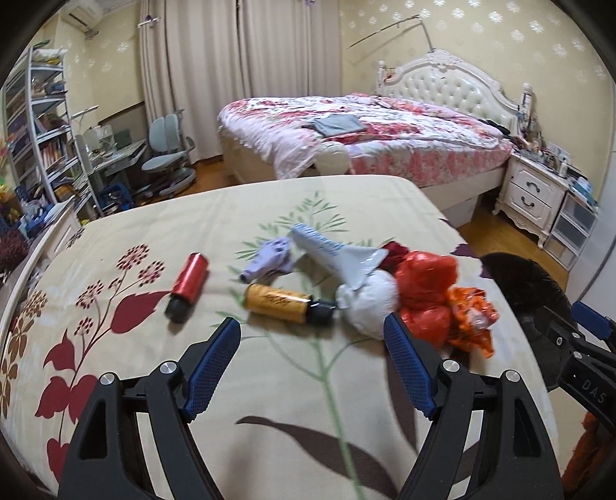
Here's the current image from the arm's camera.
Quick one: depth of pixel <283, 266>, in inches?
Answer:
8.9 in
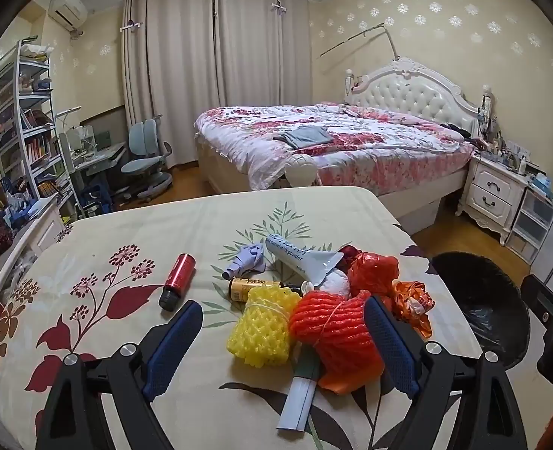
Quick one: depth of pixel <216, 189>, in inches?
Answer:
75.9 in
